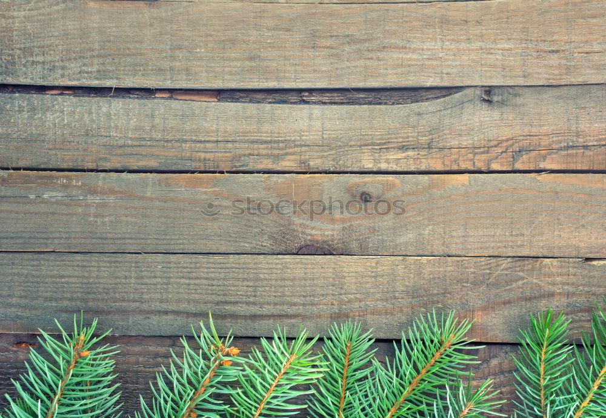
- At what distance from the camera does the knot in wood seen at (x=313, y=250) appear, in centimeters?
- 58.0cm from the camera.
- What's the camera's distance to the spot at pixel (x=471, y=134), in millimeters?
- It's about 580mm away.
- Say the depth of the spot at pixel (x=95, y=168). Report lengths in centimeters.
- 58.1cm.
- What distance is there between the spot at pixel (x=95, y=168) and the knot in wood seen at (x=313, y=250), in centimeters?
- About 26.0cm apart.
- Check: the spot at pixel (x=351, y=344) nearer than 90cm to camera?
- yes
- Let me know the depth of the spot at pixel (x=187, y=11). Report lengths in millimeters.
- Somewhere near 582mm.
